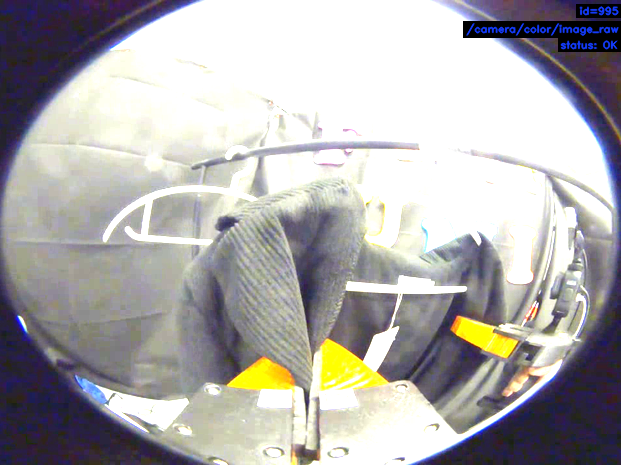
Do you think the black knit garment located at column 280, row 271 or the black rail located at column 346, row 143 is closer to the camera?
The black knit garment
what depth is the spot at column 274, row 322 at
9.0cm
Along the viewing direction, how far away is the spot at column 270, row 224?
10.5cm
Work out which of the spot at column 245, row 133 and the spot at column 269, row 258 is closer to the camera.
The spot at column 269, row 258
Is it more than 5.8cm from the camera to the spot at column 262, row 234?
Yep
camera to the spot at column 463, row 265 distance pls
21.5cm
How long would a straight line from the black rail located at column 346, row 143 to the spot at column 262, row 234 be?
20.8cm
